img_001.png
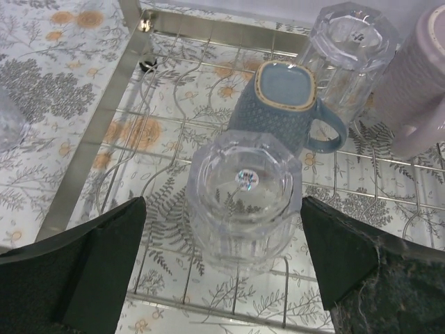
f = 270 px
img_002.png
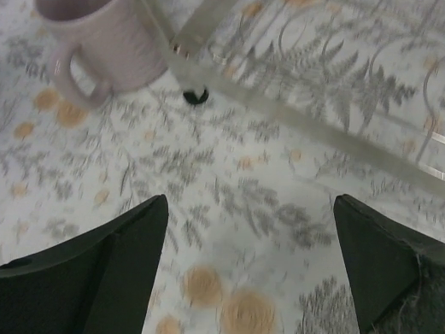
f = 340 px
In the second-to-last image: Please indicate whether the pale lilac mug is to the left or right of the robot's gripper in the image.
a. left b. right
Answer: b. right
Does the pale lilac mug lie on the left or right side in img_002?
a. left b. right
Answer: a. left
